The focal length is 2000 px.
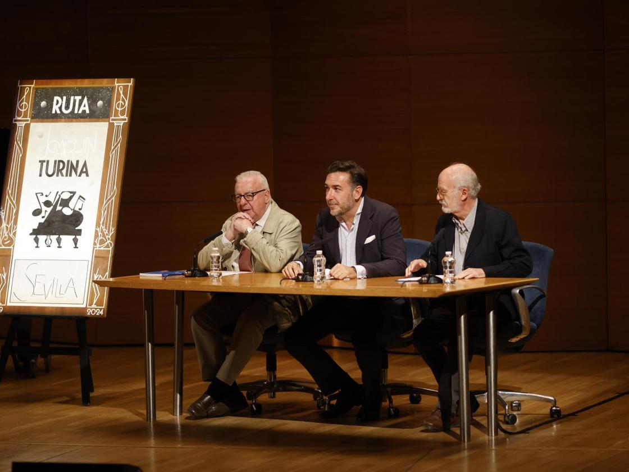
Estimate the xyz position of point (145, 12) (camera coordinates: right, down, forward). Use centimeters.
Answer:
(-123, -164, 1461)

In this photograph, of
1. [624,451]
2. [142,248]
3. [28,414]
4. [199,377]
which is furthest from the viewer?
[142,248]

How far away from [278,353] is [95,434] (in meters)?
5.06

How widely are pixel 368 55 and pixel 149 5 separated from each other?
5.97 ft

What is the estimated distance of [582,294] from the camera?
1371 centimetres

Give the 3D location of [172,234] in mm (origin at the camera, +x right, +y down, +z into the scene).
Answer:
(-1050, -10, 14801)

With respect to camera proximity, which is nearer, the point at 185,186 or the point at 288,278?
the point at 288,278

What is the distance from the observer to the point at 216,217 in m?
14.8

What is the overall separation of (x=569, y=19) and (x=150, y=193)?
3.42m

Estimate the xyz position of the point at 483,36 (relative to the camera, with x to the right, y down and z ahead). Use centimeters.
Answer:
(114, -134, 1345)

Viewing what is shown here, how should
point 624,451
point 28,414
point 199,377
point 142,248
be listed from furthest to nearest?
1. point 142,248
2. point 199,377
3. point 28,414
4. point 624,451

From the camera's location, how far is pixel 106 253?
1115 cm

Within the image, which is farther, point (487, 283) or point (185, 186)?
point (185, 186)

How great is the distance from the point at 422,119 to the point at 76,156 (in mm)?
3049

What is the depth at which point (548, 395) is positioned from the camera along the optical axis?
1086 cm

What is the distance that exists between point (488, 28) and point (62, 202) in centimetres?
352

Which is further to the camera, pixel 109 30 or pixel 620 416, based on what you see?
pixel 109 30

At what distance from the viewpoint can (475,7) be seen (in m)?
13.4

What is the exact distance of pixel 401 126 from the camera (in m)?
13.7

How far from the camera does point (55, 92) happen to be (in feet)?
38.2

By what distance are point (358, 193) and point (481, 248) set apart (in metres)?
0.92

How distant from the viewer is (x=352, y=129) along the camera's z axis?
13960 mm

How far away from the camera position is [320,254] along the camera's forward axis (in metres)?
9.72
